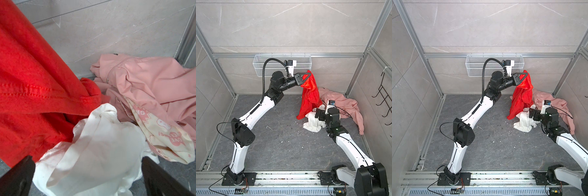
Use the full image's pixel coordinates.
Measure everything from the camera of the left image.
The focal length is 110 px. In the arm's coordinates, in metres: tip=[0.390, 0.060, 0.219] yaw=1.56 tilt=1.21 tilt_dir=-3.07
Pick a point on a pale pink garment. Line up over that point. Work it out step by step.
Pale pink garment: at (174, 88)
Where the gripper would land: (106, 186)
Gap right in the image: about 0.193 m
Gap up in the image: about 0.166 m
Image right, in the arm's axes = (cos(yaw), sin(yaw)) = (cos(1.56), sin(1.56)) = (0.011, 1.000)
Image up, in the arm's axes = (-sin(yaw), cos(yaw)) = (-1.000, 0.011)
Move = gap right * image right + gap up * image up = 0.193 * (0.011, 1.000) + 0.166 * (-1.000, 0.011) = (-0.164, 0.195) m
New position = tip + move = (0.390, 0.060) + (-0.164, 0.195) = (0.226, 0.255) m
Length of the move = sqrt((-0.164)^2 + 0.195^2) = 0.255 m
Lined up before the move (within 0.02 m)? 0.255 >= 0.02, so no
